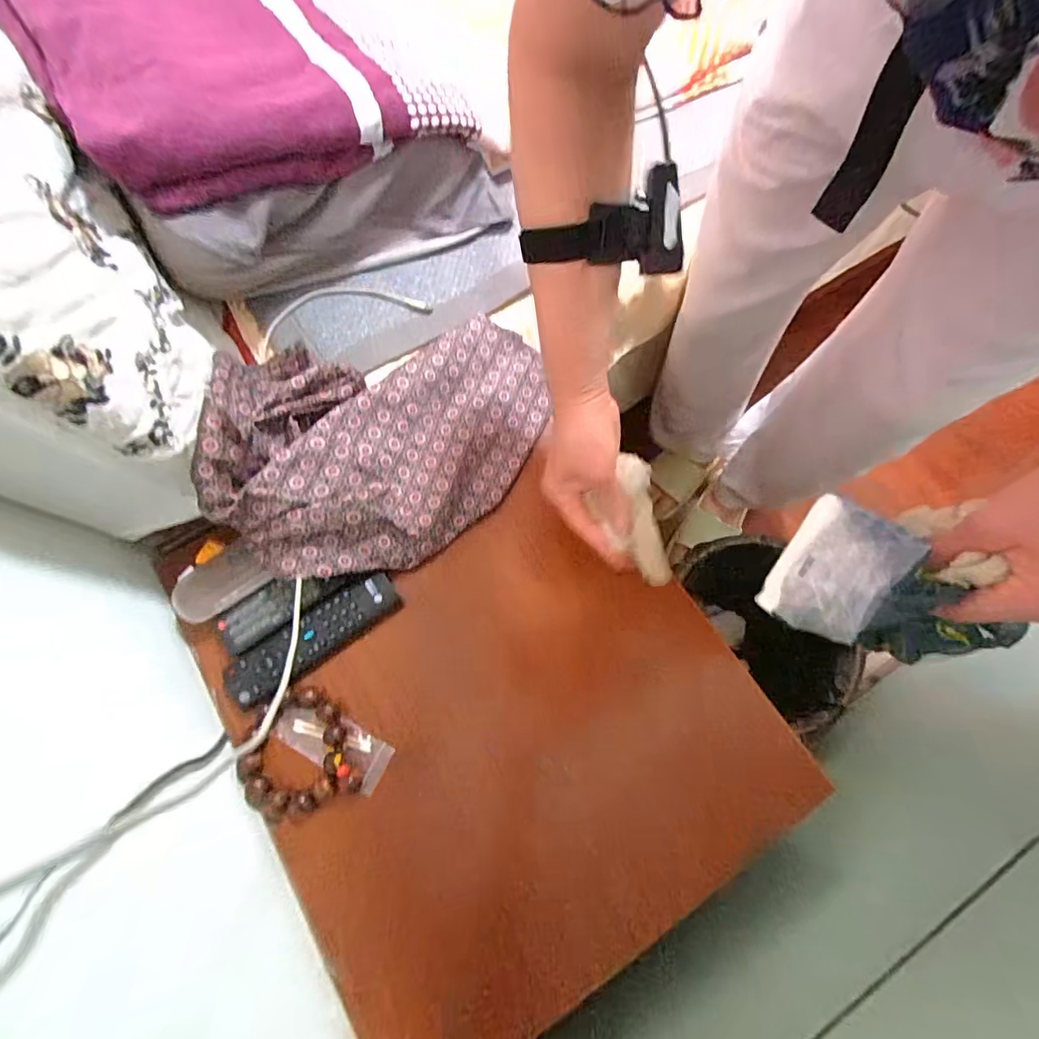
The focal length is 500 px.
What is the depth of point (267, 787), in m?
0.413
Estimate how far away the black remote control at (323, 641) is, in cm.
45.3
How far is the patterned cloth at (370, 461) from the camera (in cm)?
46.4
